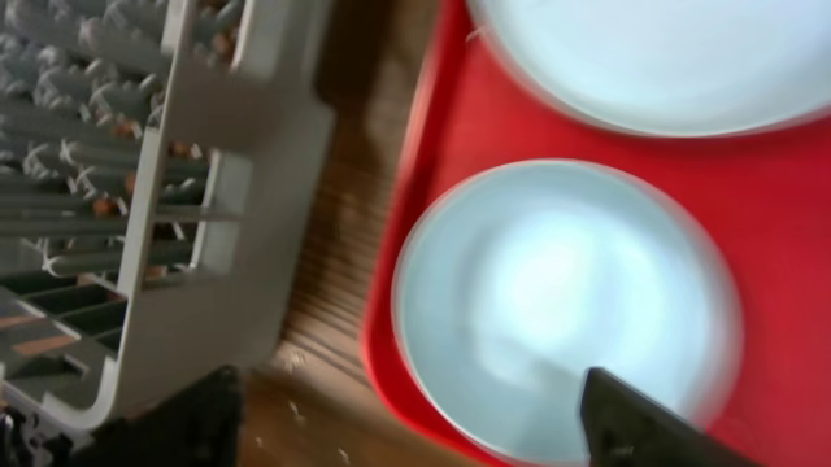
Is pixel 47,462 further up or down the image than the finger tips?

Down

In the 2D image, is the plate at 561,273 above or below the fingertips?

Above

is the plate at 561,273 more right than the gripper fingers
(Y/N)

Y

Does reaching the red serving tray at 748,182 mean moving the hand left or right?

Right

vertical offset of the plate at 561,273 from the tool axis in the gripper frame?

Down by 2.7 cm

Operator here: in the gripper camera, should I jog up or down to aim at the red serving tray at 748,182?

Up

